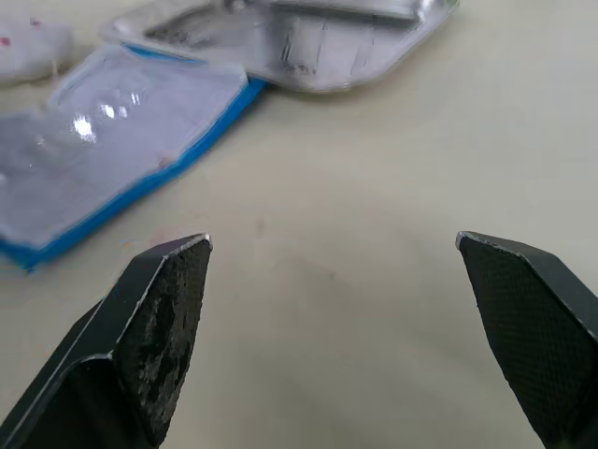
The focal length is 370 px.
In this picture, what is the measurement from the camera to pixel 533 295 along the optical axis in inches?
2.68

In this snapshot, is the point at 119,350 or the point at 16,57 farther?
the point at 16,57

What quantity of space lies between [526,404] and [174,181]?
19.0 cm

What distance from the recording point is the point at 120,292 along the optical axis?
0.064 m

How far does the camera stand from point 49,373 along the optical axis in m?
0.054

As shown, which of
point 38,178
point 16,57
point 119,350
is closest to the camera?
point 119,350

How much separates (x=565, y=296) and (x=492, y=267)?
0.021m

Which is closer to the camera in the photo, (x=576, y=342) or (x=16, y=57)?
(x=576, y=342)

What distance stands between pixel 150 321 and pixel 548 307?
0.070 m

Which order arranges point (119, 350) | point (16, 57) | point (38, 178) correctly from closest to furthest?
point (119, 350) < point (38, 178) < point (16, 57)

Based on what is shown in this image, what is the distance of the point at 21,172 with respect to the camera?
0.233 m

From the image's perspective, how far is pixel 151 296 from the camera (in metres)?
0.064

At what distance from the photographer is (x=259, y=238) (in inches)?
6.93

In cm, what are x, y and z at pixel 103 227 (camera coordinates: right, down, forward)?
(-10.0, 0.4, 18.7)

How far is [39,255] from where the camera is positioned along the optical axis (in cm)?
17.3

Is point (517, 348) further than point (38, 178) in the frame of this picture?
No

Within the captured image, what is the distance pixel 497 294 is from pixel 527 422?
0.025 metres

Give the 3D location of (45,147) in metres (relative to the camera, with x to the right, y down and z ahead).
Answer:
(-0.174, -0.050, 0.251)

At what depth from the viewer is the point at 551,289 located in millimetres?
64

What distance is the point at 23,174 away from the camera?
23.1 centimetres

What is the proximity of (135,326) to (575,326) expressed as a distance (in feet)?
0.234

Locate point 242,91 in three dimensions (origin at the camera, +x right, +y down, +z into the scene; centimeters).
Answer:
(-3.7, -8.5, 24.2)
